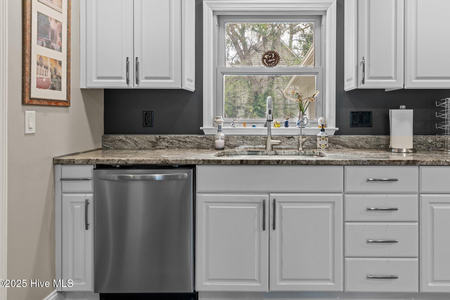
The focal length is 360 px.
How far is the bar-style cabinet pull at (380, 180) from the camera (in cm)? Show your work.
Edges: (366, 180), (398, 180)
Actual span ≈ 19.1 cm
Apparent span = 398 - 366 = 32 px
Depth = focal length · actual span / apparent span = 360 · 19.1 / 32 = 214.9 cm
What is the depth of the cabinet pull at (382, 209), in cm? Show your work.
Edges: (366, 209), (398, 209)
Actual span ≈ 19.4 cm
Apparent span = 398 - 366 = 32 px
Depth = focal length · actual span / apparent span = 360 · 19.4 / 32 = 218.2 cm
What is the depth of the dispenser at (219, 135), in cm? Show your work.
Edges: (219, 116), (219, 150)
Actual span ≈ 24.9 cm
Apparent span = 150 - 116 = 34 px
Depth = focal length · actual span / apparent span = 360 · 24.9 / 34 = 263.6 cm
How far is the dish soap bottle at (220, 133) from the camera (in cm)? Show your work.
Edges: (219, 116), (220, 150)
Actual span ≈ 25.0 cm
Apparent span = √((220 - 219)² + (150 - 116)²) = 34 px
Depth = focal length · actual span / apparent span = 360 · 25.0 / 34 = 264.7 cm
